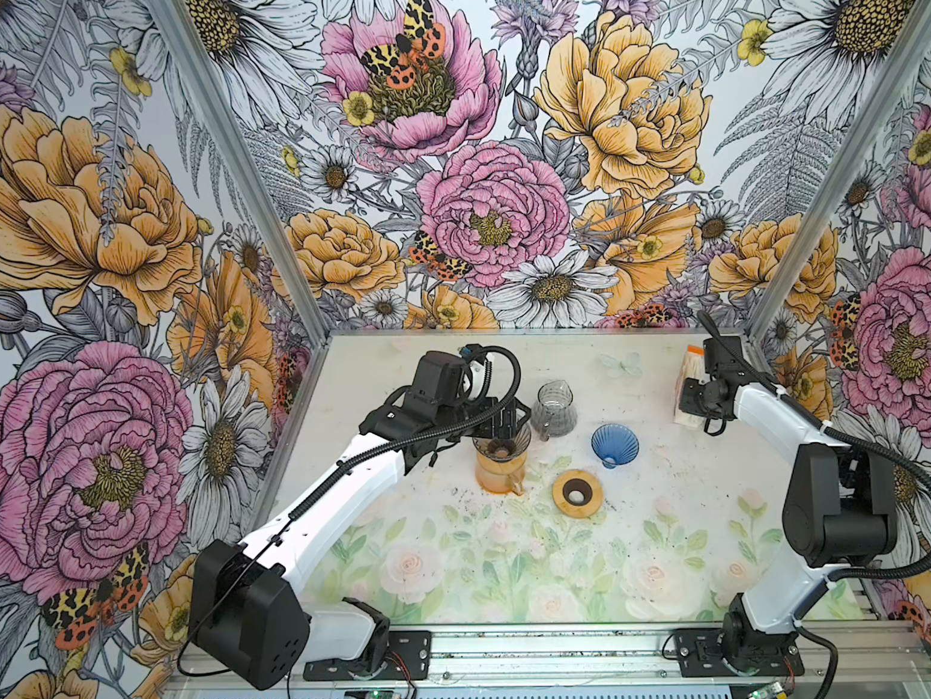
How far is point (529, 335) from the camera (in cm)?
126.5
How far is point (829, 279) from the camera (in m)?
0.987
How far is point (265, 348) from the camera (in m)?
1.025
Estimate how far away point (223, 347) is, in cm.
87.1
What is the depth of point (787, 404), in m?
0.611
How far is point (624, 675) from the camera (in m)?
0.742
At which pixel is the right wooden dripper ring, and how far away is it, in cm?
(578, 512), 89.1 cm
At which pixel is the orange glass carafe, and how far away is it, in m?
(493, 476), 0.894 m
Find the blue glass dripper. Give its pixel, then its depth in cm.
(614, 445), 97.5 cm
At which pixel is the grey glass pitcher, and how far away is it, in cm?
(559, 417), 98.9 cm
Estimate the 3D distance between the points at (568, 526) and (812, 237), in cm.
83.7
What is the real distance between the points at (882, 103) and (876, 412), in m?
0.558
